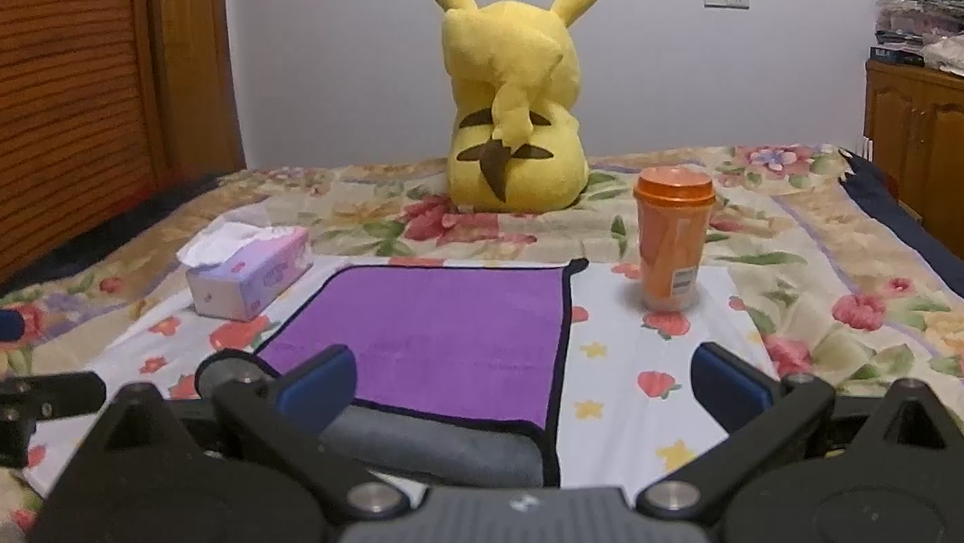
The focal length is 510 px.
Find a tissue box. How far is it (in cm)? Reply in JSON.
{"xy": [240, 287], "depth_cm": 48.2}
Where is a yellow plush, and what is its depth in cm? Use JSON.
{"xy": [510, 58], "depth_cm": 73.6}
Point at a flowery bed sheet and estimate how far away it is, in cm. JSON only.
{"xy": [841, 303], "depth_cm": 50.8}
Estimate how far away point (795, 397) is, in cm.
7.9
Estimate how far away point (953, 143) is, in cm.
107.0
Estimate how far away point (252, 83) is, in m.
1.859
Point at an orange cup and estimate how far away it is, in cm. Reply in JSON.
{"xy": [674, 198], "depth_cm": 45.3}
